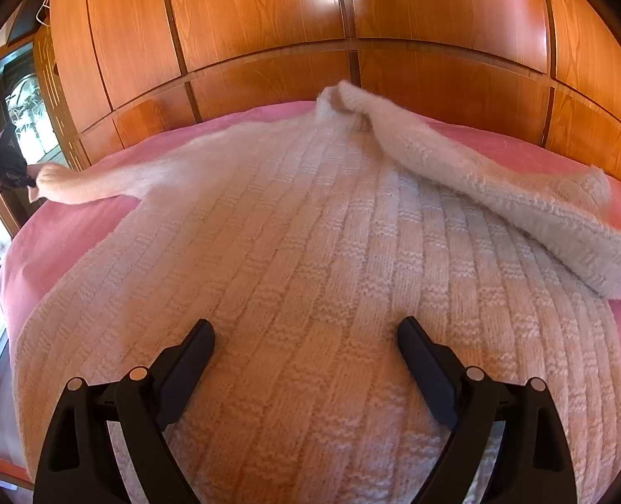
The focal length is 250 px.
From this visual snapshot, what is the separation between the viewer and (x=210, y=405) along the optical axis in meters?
0.089

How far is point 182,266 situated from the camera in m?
0.150

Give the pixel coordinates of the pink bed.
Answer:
(70, 227)

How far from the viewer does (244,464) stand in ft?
0.231

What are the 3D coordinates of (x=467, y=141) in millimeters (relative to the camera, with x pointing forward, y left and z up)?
(258, -200, 141)

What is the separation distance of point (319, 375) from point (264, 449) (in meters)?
0.039

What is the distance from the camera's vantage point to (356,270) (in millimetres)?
134

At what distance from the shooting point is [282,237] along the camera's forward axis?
0.157 metres

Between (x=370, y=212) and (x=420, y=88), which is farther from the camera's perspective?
(x=420, y=88)

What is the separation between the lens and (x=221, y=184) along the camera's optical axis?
213mm

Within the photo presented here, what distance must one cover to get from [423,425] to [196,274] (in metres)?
0.144

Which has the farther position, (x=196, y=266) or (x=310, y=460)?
(x=196, y=266)

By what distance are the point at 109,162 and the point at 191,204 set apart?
1.773 ft

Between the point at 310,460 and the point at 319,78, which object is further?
the point at 319,78

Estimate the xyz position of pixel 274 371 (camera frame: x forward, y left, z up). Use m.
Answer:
(0.101, 0.015, -0.051)

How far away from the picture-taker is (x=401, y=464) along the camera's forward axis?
6.5 centimetres

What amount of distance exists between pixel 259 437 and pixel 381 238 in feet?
0.400

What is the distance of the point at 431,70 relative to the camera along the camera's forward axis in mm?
309
